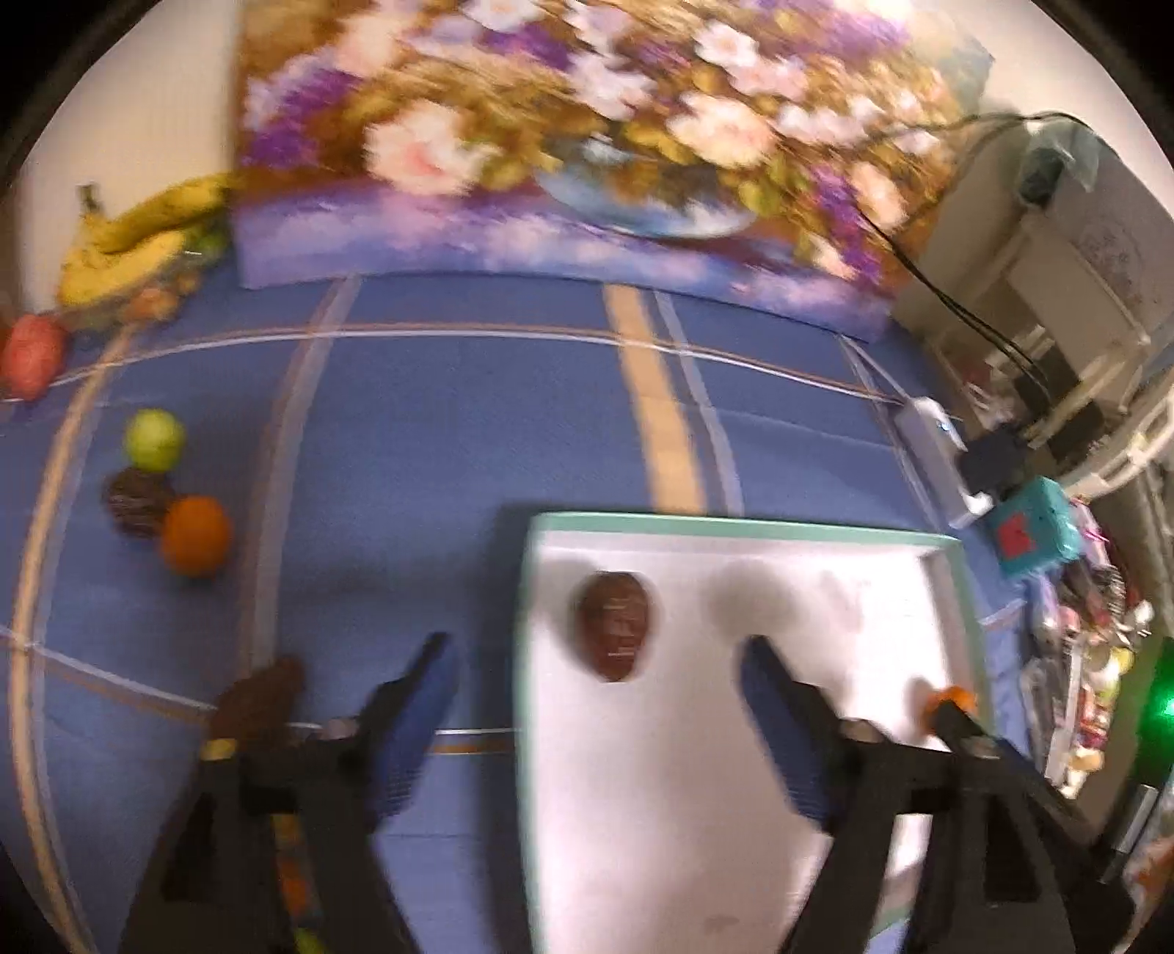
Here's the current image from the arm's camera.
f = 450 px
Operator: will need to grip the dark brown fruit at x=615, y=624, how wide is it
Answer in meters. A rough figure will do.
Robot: 0.03
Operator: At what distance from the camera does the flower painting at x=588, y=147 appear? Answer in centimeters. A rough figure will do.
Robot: 22
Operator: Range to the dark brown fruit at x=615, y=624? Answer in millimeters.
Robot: 170
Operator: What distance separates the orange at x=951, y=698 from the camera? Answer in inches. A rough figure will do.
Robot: 7
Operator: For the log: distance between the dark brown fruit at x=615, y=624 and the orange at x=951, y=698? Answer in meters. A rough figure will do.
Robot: 0.22
